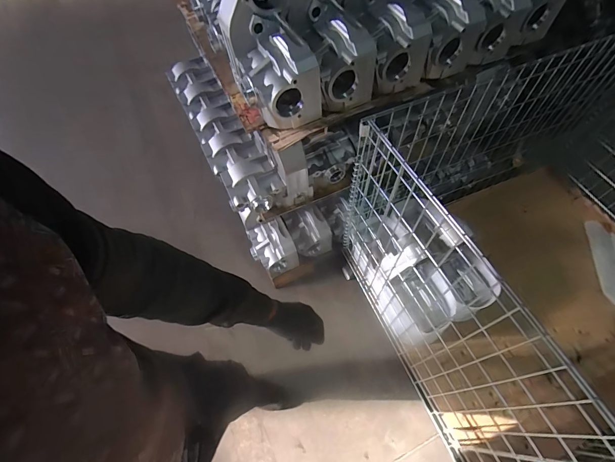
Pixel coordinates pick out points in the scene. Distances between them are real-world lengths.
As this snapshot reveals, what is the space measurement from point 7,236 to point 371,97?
89.8cm

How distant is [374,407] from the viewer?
1231 millimetres

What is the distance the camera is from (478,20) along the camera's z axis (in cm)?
82.0

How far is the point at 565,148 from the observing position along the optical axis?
1396 millimetres

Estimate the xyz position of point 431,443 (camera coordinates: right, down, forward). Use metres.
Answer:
(0.441, 0.754, 1.154)

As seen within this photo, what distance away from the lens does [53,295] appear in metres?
0.204

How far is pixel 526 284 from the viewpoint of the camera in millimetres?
1344

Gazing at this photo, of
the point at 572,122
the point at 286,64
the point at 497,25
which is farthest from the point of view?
the point at 572,122

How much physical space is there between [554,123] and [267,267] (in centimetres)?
125.1

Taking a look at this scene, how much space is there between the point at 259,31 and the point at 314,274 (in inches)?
37.48

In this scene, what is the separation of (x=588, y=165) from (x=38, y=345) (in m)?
1.835

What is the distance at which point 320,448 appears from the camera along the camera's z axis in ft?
3.853

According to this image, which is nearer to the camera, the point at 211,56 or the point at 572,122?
the point at 211,56

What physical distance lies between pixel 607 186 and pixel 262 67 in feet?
4.907

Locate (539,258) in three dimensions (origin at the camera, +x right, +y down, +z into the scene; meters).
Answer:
(1.007, 0.120, 1.407)

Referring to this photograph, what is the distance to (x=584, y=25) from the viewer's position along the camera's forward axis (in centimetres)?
164.4

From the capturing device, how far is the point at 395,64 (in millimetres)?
842

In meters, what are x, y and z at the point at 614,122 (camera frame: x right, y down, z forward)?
(1.182, -0.417, 1.246)

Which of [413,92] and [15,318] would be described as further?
[413,92]

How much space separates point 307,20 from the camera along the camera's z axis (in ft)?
2.758

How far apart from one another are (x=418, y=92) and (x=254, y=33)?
0.486 meters

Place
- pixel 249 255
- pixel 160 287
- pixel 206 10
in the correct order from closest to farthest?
1. pixel 160 287
2. pixel 206 10
3. pixel 249 255
